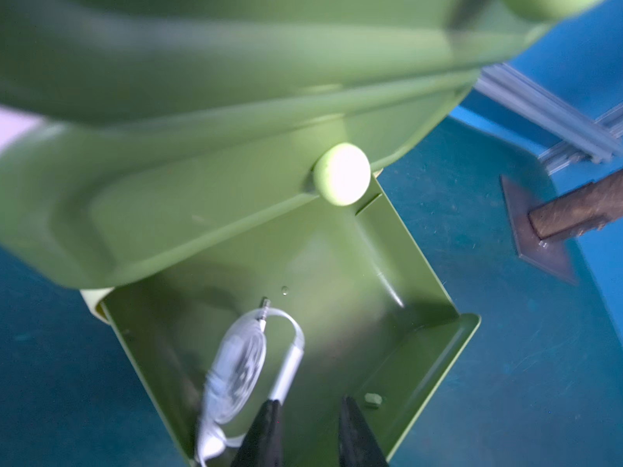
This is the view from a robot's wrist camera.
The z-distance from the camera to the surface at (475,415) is 9.0 inches.
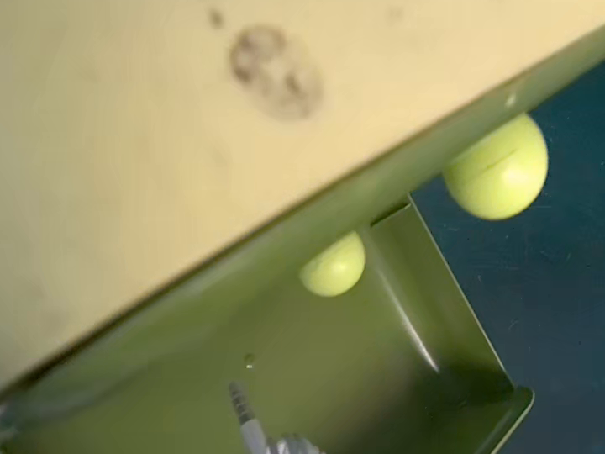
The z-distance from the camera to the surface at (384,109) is 2.6 inches.
